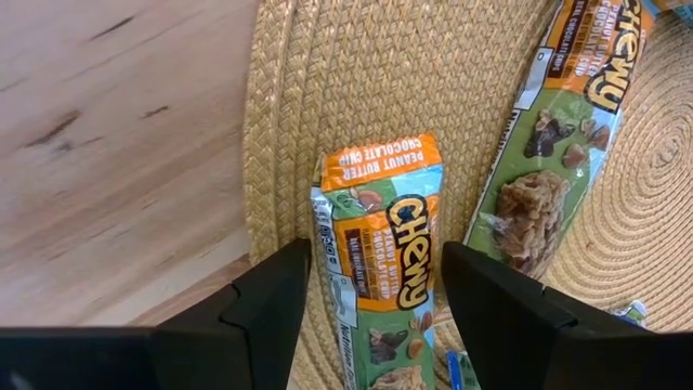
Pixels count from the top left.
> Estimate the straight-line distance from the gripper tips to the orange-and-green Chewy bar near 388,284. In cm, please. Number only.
1.1
